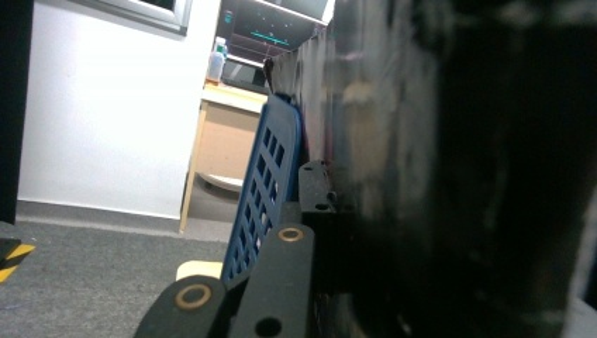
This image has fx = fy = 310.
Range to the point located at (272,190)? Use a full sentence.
Seen from the camera, the point located at (272,190) lies at a depth of 0.2 m.
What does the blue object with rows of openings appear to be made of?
Plastic
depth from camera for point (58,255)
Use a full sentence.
The range from the camera to point (58,255) is 1.2 m.
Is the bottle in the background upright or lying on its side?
The bottle is standing upright.
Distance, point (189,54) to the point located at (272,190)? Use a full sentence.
The 3D distance between point (189,54) and the point located at (272,190) comes to 1.3 m.
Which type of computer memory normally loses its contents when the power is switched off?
Random-access memory (RAM)
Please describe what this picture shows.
The picture shows a tilted indoor view past black gripper parts and a large, blurry dark surface, with a blue slotted object, a grey floor, a white wall and a table in the background.
